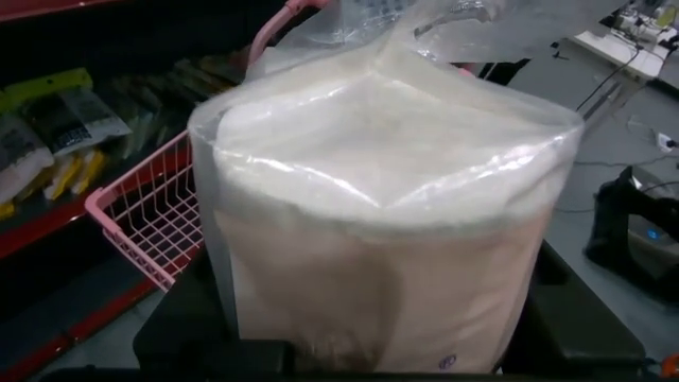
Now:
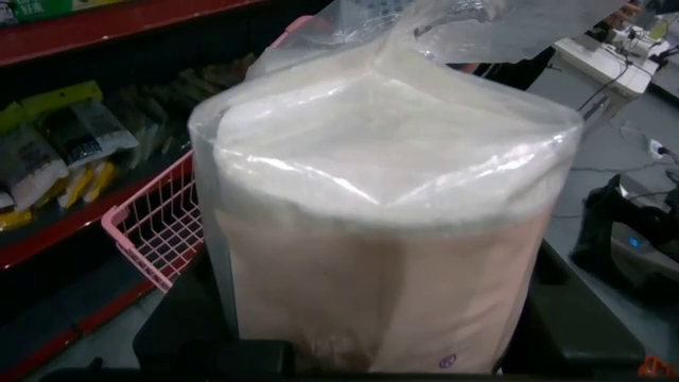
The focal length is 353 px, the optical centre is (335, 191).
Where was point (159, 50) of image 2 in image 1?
[153, 38]
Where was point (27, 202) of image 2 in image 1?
[9, 193]
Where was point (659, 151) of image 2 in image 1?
[668, 144]
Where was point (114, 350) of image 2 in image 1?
[108, 356]
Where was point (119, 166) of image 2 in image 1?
[109, 155]
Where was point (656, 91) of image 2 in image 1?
[658, 85]
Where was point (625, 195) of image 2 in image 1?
[639, 187]
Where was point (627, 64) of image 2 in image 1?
[638, 49]
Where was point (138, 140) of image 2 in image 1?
[130, 128]
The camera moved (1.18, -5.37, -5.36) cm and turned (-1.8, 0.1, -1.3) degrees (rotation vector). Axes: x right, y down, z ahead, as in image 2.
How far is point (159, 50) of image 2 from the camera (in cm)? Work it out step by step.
Match in image 1: (153, 38)
Lens distortion: small
Corrected for the turn = (153, 38) rotated by (1.8, -0.1, 1.3) degrees = (153, 20)
Parallax in y = 20 - 50 = -30 px
Pixels from centre = 20 - 191 = -171 px
Depth = (focal length · move down - pixels from centre · move ahead) / parallax = (353 · (-5.37) - (-171) · (-5.36)) / (-30) = (-1895.61 - 916.56) / (-30) = -2812.17 / (-30) = 93.7 cm
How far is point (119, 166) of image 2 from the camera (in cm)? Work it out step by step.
Match in image 1: (109, 155)
Lens distortion: small
Corrected for the turn = (109, 155) rotated by (1.8, -0.1, 1.3) degrees = (108, 139)
Parallax in y = 139 - 166 = -27 px
Pixels from centre = 139 - 191 = -52 px
Depth = (focal length · move down - pixels from centre · move ahead) / parallax = (353 · (-5.37) - (-52) · (-5.36)) / (-27) = (-1895.61 - 278.72) / (-27) = -2174.33 / (-27) = 80.5 cm
